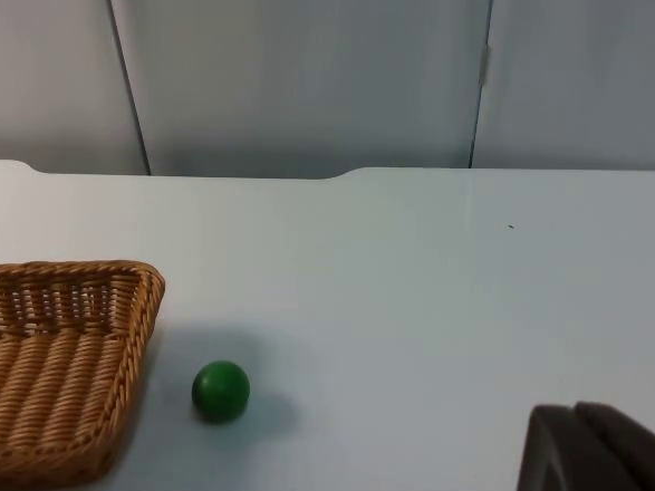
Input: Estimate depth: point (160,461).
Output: Approx. 48.2 cm
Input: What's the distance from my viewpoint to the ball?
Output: Approx. 49.6 cm
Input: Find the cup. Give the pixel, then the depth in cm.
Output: No cup visible
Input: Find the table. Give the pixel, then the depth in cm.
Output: (427,294), 62.3 cm
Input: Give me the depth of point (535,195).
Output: Approx. 74.9 cm
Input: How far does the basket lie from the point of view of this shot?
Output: Approx. 54.5 cm
